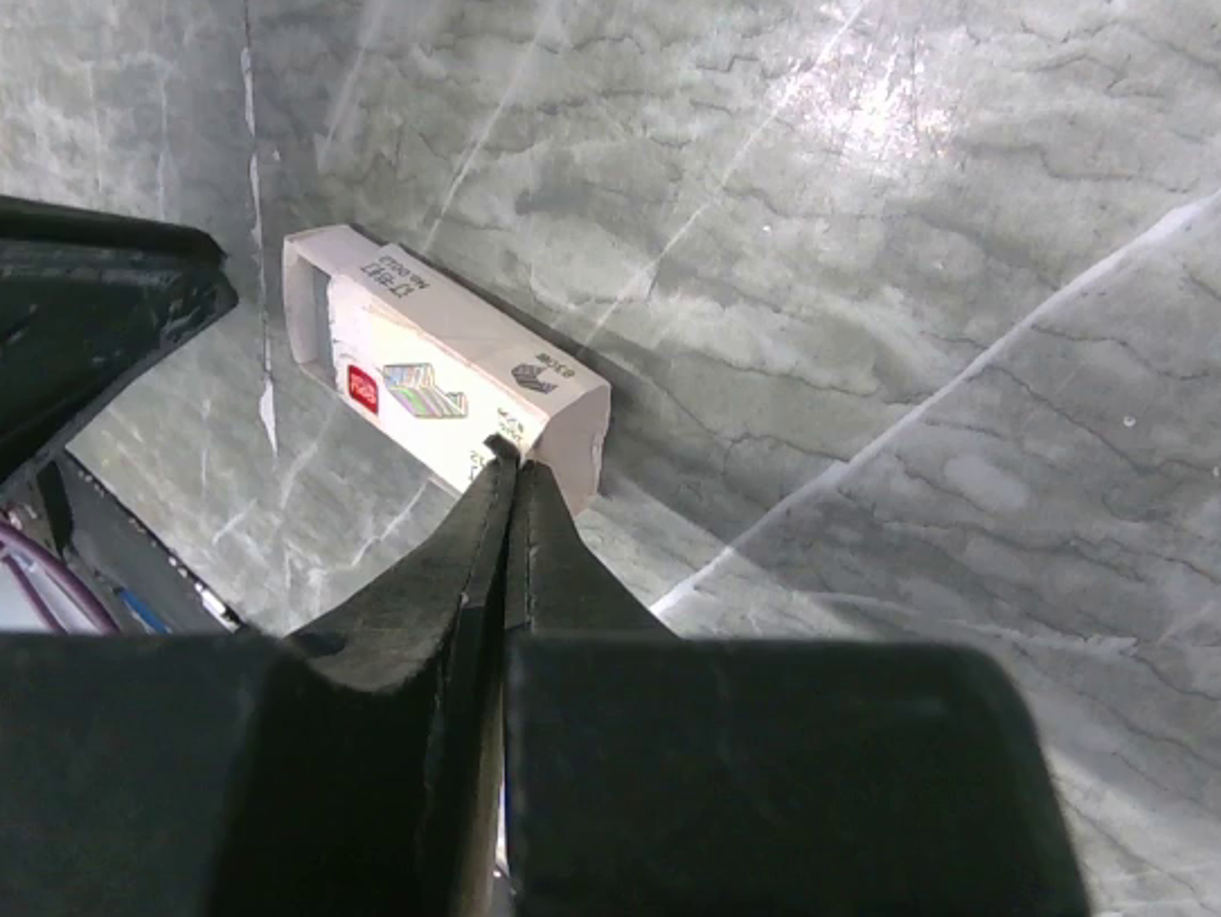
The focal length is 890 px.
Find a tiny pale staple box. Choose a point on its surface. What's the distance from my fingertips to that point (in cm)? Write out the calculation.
Where the fingertips would meet: at (518, 481), depth ≈ 14.9 cm
Tiny pale staple box: at (422, 354), depth ≈ 14.9 cm
Ahead = object depth - fingertip depth = 14.9 - 14.9 = 0.0 cm
Right of the fingertips ≈ -1.6 cm
Down from the fingertips ≈ -2.1 cm
Straight-line distance = sqrt(ahead^2 + right^2 + down^2) = sqrt(0.0^2 + (-1.6)^2 + (-2.1)^2) = 2.6 cm
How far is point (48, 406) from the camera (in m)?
0.182
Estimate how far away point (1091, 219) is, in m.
0.094
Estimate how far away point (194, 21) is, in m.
0.182
